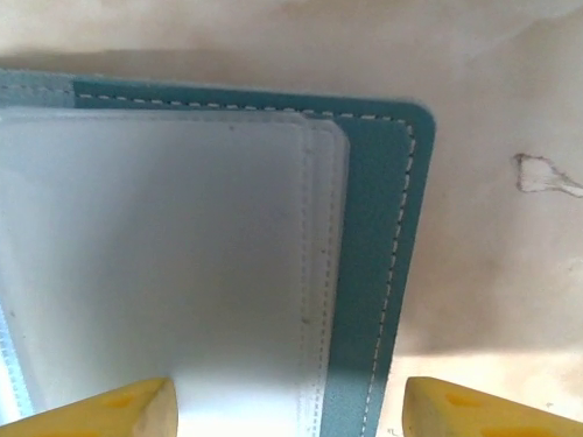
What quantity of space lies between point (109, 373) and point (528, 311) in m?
0.09

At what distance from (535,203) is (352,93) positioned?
0.138 feet

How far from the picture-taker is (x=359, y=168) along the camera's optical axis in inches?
3.11

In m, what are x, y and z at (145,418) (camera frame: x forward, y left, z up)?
(0.075, 0.024, -0.033)

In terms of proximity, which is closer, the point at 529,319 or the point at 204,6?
the point at 204,6

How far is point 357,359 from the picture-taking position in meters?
0.09

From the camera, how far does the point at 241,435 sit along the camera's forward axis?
10.1 centimetres

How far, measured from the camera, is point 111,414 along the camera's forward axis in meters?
0.07

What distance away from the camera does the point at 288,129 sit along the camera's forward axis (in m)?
0.08

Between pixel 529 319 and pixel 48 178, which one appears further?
pixel 529 319

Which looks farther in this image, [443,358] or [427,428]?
[443,358]

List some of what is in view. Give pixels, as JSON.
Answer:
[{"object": "clear sleeve", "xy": [148, 245]}]

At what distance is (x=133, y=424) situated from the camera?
0.231 feet

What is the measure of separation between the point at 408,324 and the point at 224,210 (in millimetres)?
48

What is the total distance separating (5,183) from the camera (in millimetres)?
79

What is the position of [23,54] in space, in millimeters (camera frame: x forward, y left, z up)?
(76, 45, 28)

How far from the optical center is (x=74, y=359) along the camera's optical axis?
9.2cm

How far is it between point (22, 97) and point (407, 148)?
0.07 metres
